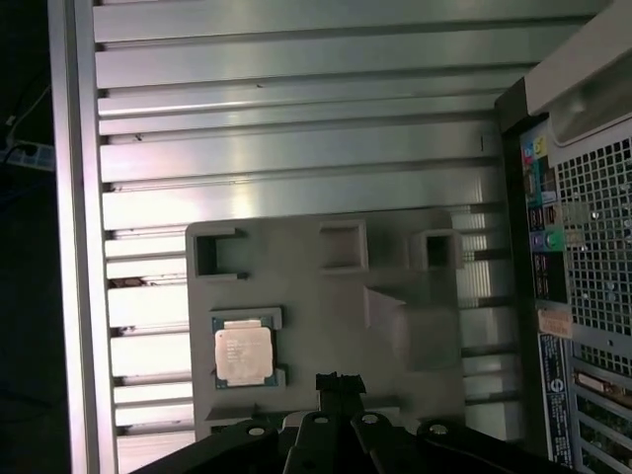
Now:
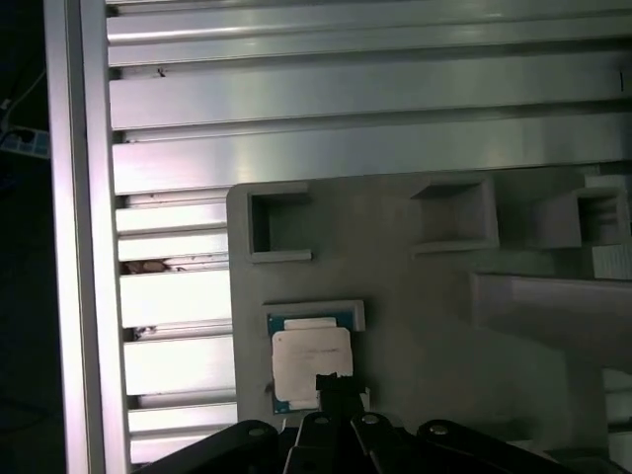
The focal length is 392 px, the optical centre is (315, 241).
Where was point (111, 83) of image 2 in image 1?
[101, 147]
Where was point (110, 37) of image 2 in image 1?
[100, 113]
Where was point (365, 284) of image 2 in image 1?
[286, 296]
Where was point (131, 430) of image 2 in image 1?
[116, 402]
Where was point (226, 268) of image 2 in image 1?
[186, 283]
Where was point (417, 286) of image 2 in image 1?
[324, 298]
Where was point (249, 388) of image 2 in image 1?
[201, 371]
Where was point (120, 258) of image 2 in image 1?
[108, 276]
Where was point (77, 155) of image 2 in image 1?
[77, 200]
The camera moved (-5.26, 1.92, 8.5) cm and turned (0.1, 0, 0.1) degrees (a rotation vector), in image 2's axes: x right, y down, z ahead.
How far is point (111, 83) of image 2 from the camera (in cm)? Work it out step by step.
Match in image 1: (101, 147)
Lens distortion: small
Corrected for the turn = (101, 147) rotated by (-0.1, 0, -0.1) degrees = (101, 148)
Parallax in y = 148 - 83 = 65 px
Pixels from centre = 148 - 241 = -93 px
Depth = (focal length × move down - pixels from centre × move ahead) / parallax = (392 × 1.92 - (-93) × 8.5) / 65 = (752.64 - (-790.5)) / 65 = 1543.14 / 65 = 23.7 cm
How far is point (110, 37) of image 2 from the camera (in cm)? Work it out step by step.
Match in image 1: (100, 113)
Lens distortion: small
Corrected for the turn = (100, 113) rotated by (-0.1, 0, -0.1) degrees = (100, 114)
Parallax in y = 114 - 37 = 77 px
Pixels from centre = 114 - 241 = -127 px
Depth = (focal length × move down - pixels from centre × move ahead) / parallax = (392 × 1.92 - (-127) × 8.5) / 77 = (752.64 - (-1079.5)) / 77 = 1832.14 / 77 = 23.8 cm
